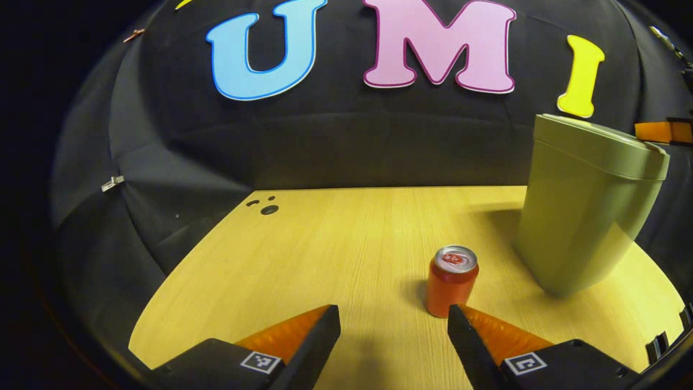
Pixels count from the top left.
From where this photo was taken, how far away is the orange pop can at pixel [451, 279]? Round it. -> 23 cm
What is the distance between the camera and the point at [385, 234]? Round it. -> 48 cm
Which is closer to where the photo was taken from, the pale green garbage bin at pixel [584, 214] or the wooden table at pixel [334, 243]? -> the pale green garbage bin
What is the depth value of the point at [530, 283]? Round it. -> 27 cm
In this photo, does the point at [235, 107] lie less than 94 cm from the point the shot was taken from? Yes or no? -> yes
So how far is the pale green garbage bin at pixel [584, 214] from the point at [251, 120]? Round it. -> 73 cm
